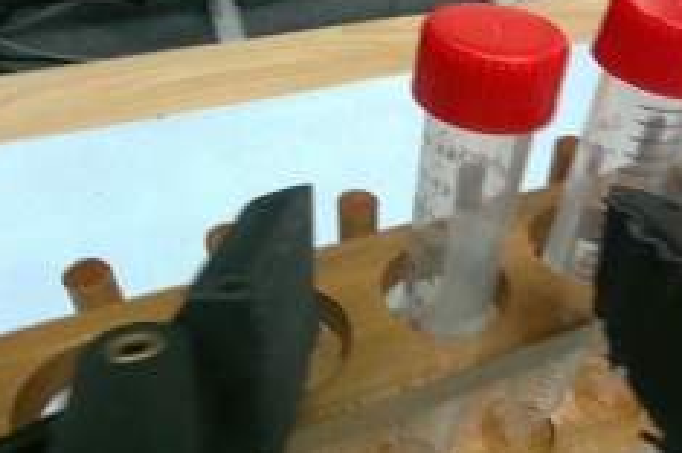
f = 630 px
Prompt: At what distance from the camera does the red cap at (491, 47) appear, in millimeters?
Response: The depth is 82 millimeters.

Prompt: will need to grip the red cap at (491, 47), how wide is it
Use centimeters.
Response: Looks like 1.9 centimeters.

